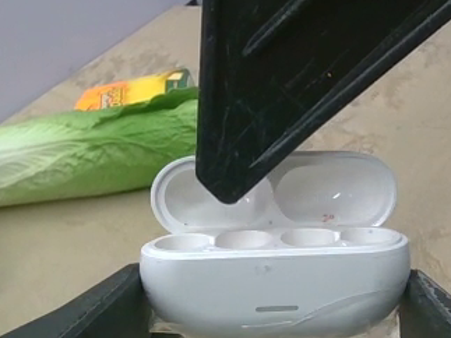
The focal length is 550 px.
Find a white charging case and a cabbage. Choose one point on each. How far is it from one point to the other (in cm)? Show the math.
White charging case: pixel (291, 263), depth ≈ 12.4 cm
Cabbage: pixel (74, 154), depth ≈ 46.7 cm
Gap in the image plane ≈ 20.2 cm
Depth gap = 46.7 − 12.4 = 34.3 cm
Distance = √(gap in the image plane² + depth gap²) = √(20.2² + 34.3²) = 39.8 cm
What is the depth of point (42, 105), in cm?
69.6
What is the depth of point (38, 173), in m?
0.47
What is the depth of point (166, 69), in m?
0.70
